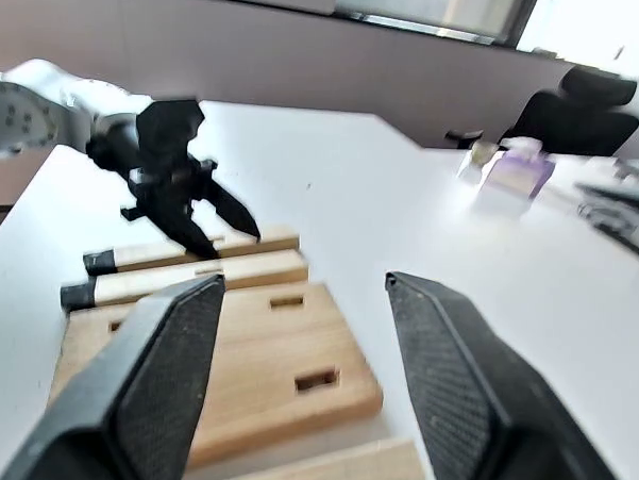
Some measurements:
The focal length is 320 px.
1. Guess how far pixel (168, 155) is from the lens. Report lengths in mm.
262 mm
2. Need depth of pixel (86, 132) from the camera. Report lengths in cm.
28.4 cm
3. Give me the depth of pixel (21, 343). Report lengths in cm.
26.3 cm
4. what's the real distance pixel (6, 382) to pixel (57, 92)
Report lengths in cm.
24.3 cm
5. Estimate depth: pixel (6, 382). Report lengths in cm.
23.6 cm
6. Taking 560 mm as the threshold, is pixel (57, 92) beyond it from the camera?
no
